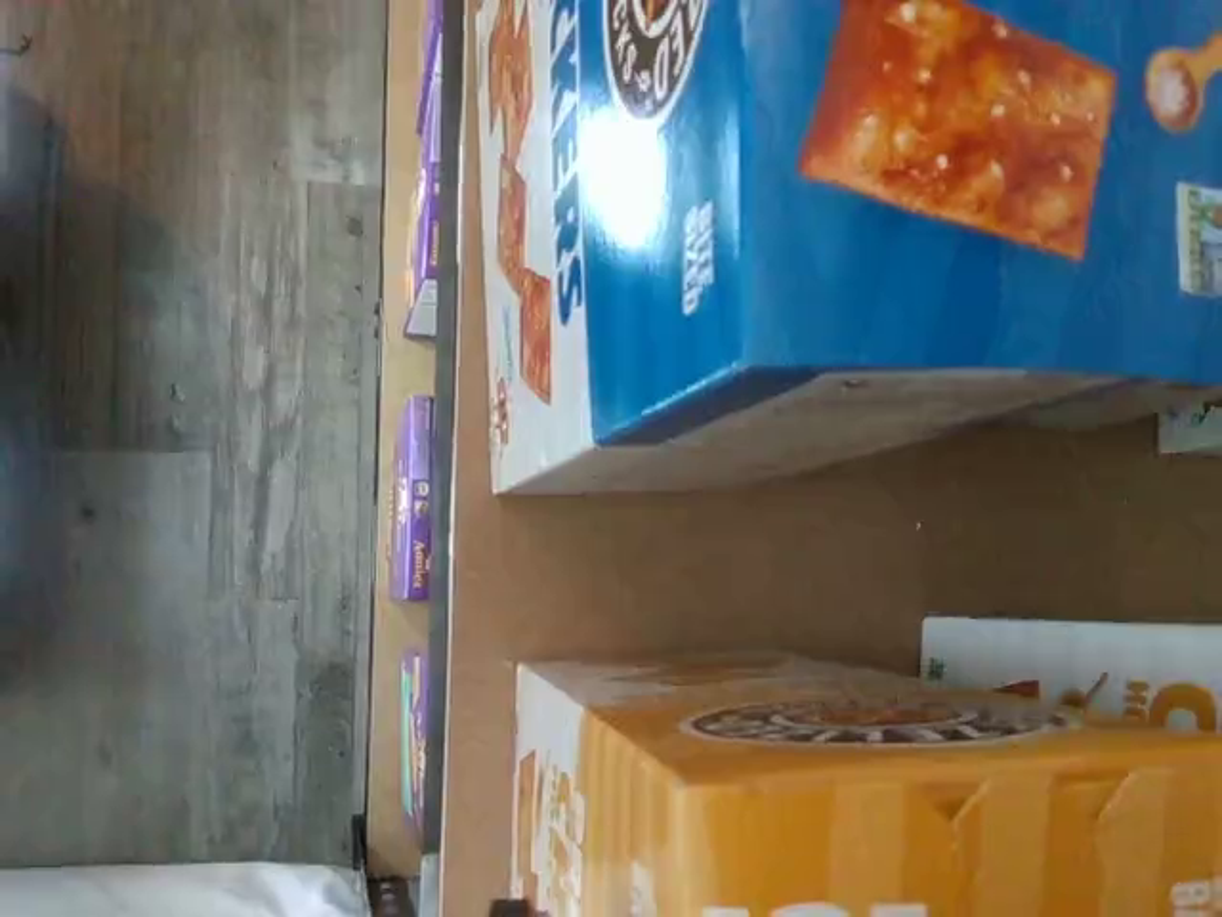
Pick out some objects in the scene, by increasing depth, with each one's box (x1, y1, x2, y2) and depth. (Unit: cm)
blue cracker box: [475, 0, 1222, 491]; 13.4 cm
white box: [922, 617, 1222, 732]; 24.9 cm
purple box: [390, 395, 433, 600]; 77.8 cm
purple box: [416, 2, 441, 136]; 85.3 cm
purple box: [405, 31, 441, 336]; 92.6 cm

